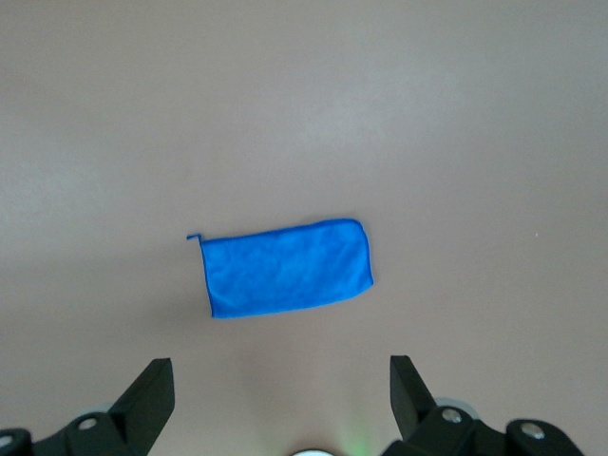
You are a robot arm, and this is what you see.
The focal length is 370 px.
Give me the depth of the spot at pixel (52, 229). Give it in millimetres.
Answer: Approximately 650 millimetres
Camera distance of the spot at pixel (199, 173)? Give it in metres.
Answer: Approximately 0.631 metres
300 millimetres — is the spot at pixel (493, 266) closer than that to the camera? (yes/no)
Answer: No
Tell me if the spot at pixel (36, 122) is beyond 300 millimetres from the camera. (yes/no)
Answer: Yes
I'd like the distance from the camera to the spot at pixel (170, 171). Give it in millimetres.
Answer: Approximately 631 millimetres
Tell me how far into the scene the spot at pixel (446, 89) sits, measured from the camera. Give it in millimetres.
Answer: Approximately 600 millimetres
